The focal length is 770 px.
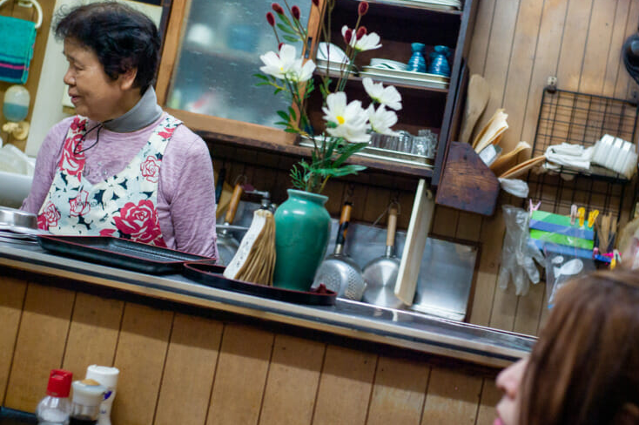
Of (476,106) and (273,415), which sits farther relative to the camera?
(476,106)

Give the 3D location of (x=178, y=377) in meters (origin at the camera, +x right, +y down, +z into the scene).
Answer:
(-0.24, 0.29, 1.38)

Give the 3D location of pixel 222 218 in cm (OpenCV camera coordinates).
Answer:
(-40, 2, 321)

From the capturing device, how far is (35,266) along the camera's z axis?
4.69 ft

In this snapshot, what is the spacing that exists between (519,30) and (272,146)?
1.17 metres

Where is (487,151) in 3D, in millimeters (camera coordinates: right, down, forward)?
(665, -240, 3017)

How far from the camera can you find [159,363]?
1390 mm

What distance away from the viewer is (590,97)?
309 centimetres

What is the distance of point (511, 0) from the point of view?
3.20m

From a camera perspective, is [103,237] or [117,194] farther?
[117,194]

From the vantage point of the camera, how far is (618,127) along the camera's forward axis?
10.0 feet

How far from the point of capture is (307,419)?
4.39 feet

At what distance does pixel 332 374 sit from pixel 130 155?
0.95 m

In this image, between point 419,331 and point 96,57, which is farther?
point 96,57

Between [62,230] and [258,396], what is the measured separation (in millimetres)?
850

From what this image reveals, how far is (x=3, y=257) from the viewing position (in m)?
1.44

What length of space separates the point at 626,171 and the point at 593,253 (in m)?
0.34

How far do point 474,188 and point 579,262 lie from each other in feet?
1.66

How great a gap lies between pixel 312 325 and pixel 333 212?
6.29 feet

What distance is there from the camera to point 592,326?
71 cm

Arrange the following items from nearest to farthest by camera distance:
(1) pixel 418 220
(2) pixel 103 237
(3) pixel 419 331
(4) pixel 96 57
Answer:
1. (3) pixel 419 331
2. (2) pixel 103 237
3. (4) pixel 96 57
4. (1) pixel 418 220

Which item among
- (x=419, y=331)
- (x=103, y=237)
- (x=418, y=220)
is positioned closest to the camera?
(x=419, y=331)

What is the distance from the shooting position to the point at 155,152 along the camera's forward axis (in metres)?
2.02
